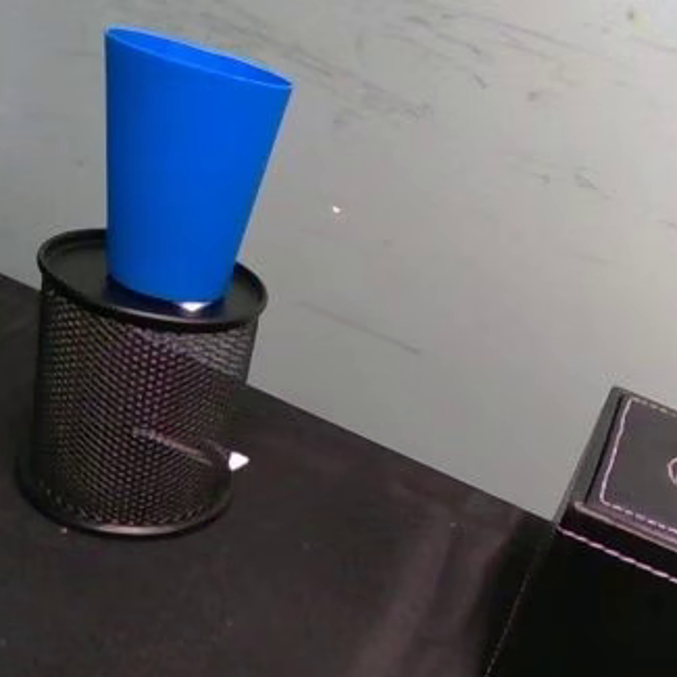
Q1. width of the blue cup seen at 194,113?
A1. About 2.0 in.

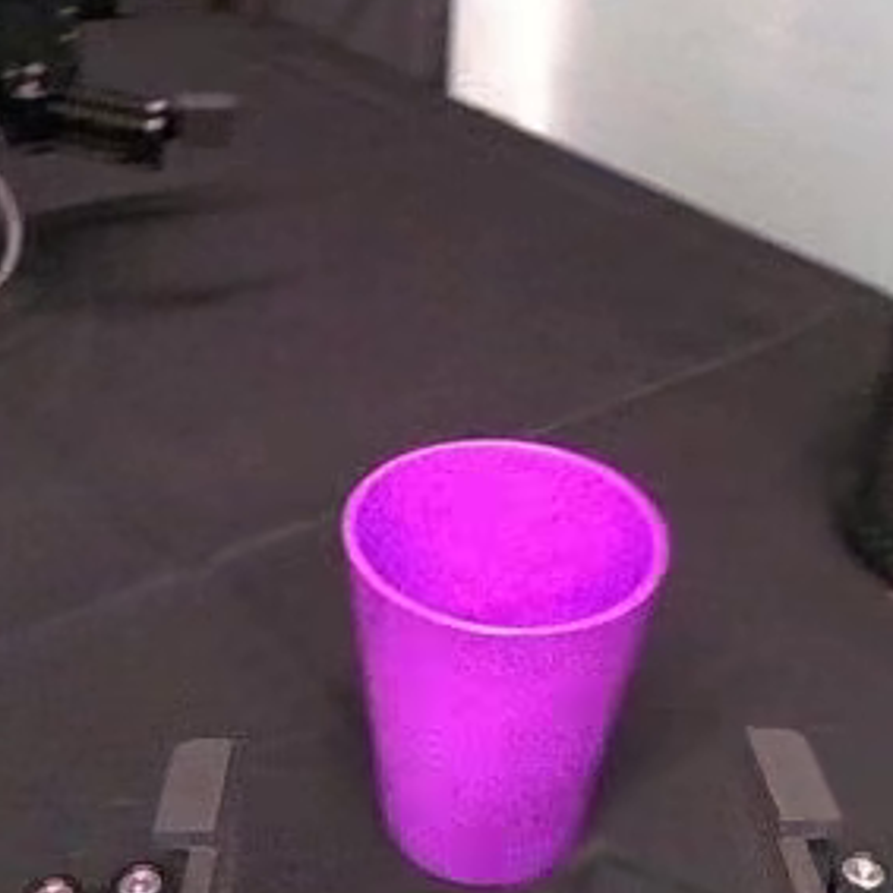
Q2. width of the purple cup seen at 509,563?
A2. About 2.3 in.

